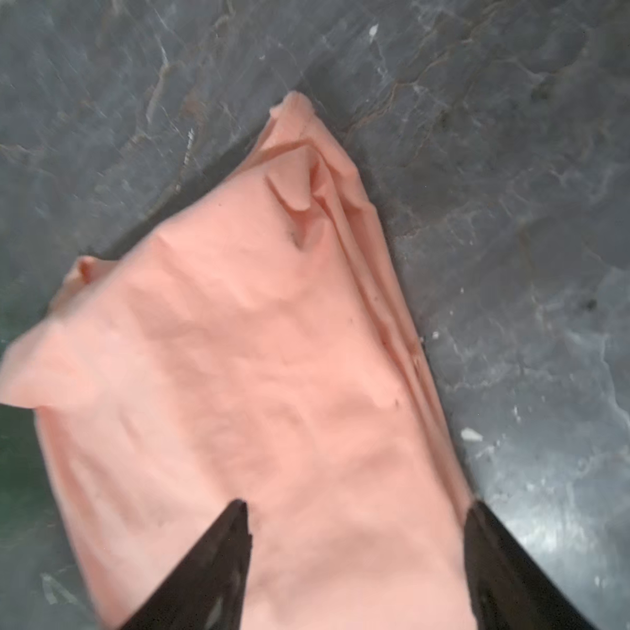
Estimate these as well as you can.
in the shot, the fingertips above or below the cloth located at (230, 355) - below
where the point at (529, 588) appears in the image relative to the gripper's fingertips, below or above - below
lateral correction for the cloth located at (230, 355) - left
